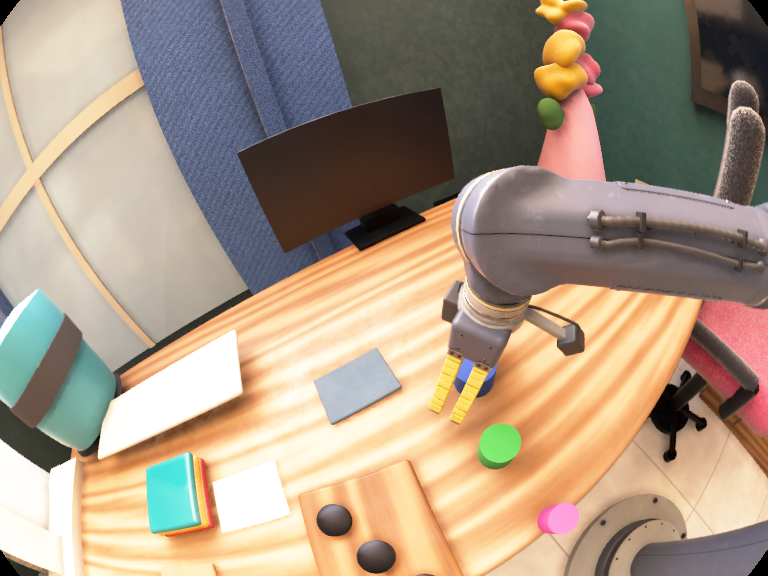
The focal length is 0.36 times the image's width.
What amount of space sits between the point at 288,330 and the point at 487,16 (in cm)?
160.1

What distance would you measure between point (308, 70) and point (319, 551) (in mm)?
1112

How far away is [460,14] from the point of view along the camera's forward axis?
2.626 feet

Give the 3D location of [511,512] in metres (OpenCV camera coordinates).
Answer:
(0.148, 0.260, 0.227)

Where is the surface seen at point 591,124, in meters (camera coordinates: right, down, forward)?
(0.750, -0.591, 0.692)

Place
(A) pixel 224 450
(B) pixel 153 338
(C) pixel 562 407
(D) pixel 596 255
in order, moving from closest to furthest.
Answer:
(D) pixel 596 255
(C) pixel 562 407
(A) pixel 224 450
(B) pixel 153 338

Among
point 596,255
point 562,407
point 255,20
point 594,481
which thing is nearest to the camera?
point 596,255

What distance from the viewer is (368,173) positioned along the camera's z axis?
2.184ft

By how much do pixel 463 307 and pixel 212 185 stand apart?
0.866m

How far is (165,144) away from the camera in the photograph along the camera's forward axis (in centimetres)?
64.1

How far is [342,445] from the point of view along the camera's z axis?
1.132ft

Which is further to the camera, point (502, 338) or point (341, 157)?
point (341, 157)

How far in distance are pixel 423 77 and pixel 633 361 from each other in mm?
1208

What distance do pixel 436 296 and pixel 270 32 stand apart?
2.980 ft

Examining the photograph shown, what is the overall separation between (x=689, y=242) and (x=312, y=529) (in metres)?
0.454

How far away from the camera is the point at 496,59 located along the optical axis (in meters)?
0.996

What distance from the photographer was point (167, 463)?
30.1cm

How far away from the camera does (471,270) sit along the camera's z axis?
0.683 ft

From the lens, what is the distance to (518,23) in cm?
89.7

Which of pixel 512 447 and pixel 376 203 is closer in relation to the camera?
pixel 512 447

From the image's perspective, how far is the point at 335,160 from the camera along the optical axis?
610 mm

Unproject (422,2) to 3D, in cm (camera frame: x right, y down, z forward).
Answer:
(16.1, -119.0, 72.3)

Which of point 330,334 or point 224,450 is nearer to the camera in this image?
point 224,450
